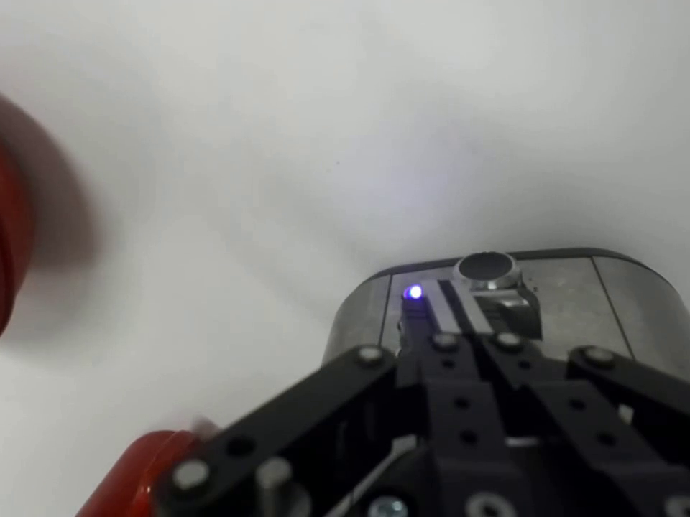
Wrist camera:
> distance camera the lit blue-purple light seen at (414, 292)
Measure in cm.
17.2cm
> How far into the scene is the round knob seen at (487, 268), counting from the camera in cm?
18.9cm
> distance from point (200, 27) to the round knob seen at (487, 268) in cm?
15.5cm
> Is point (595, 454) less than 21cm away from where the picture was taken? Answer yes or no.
Yes
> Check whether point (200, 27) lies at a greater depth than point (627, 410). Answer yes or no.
Yes
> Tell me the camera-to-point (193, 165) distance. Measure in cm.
25.3cm
